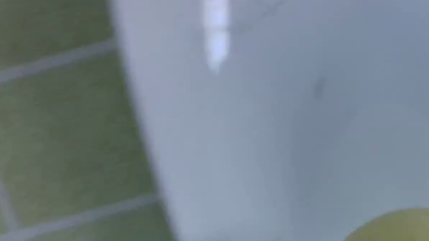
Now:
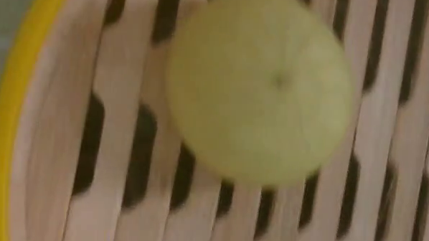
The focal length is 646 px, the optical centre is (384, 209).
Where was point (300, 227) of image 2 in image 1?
out of view
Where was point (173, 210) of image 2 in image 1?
out of view
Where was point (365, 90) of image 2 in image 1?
out of view
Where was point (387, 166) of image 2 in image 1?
out of view
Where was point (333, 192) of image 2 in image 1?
out of view
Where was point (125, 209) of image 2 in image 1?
out of view
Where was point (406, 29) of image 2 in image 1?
out of view
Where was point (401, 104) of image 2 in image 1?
out of view
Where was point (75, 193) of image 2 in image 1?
out of view
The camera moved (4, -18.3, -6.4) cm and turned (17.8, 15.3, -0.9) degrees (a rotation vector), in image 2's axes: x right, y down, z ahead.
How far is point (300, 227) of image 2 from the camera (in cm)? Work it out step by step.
Match in image 1: out of view, so can't triangulate
Estimated depth ≈ 22.3 cm
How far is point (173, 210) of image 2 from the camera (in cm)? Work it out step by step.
Match in image 1: out of view, so can't triangulate
Estimated depth ≈ 20.6 cm
